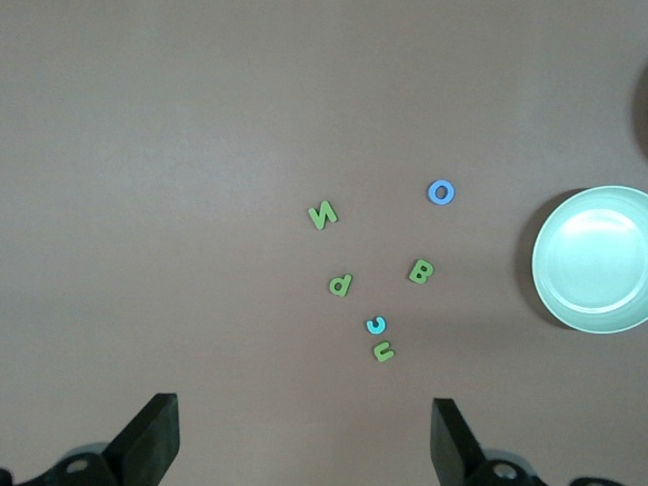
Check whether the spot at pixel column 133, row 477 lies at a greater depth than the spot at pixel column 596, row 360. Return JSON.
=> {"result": false}
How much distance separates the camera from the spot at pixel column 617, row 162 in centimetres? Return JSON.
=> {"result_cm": 57.6}
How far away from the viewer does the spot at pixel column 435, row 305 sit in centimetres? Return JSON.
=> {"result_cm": 60.0}
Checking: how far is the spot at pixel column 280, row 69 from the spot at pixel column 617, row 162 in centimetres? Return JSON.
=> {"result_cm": 47.3}
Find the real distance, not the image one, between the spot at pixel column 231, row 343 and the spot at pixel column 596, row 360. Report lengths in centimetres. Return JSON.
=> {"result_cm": 52.1}
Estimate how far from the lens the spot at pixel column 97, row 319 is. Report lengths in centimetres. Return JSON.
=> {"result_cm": 61.9}
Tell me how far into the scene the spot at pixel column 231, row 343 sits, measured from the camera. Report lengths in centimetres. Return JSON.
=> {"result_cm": 61.4}
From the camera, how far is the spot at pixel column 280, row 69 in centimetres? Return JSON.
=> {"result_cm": 58.4}
